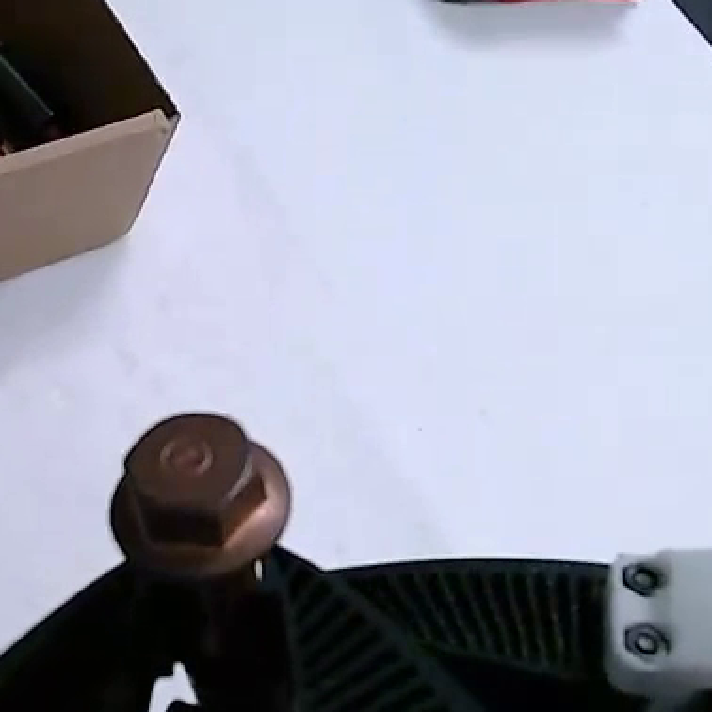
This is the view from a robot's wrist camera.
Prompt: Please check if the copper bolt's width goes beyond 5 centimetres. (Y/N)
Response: N

